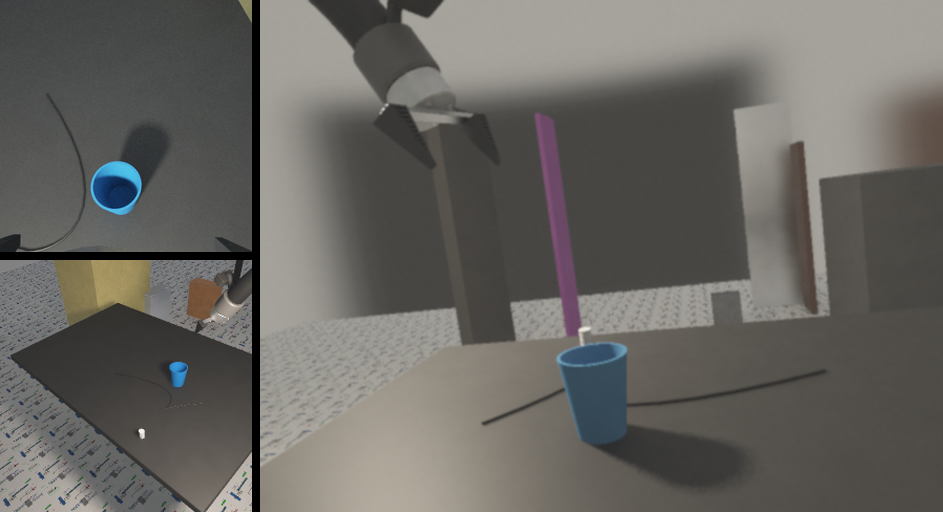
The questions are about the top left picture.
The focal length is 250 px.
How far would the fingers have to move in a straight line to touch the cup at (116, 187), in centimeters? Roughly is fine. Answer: 30 cm
